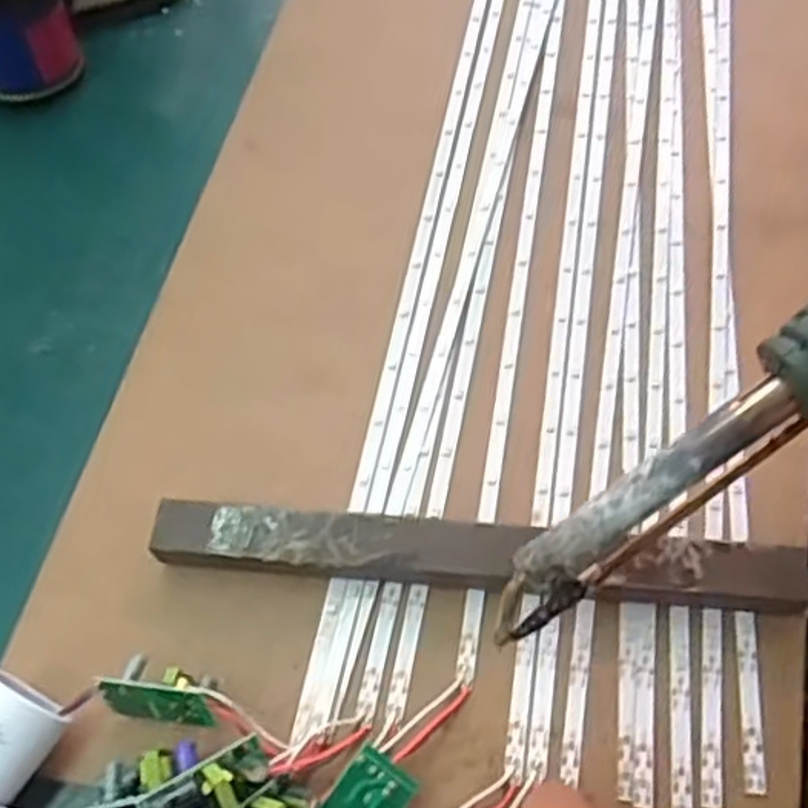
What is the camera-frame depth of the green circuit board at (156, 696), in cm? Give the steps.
Opposite edges: (95, 686), (212, 703)
Real size across the line of sight: about 3.8 cm
Apparent size = sqrt((212 - 95)^2 + (703 - 686)^2) = 118 px
Focal length: about 890 px
Distance = focal length * real size / apparent size = 890 * 3.8 / 118 = 28.7 cm
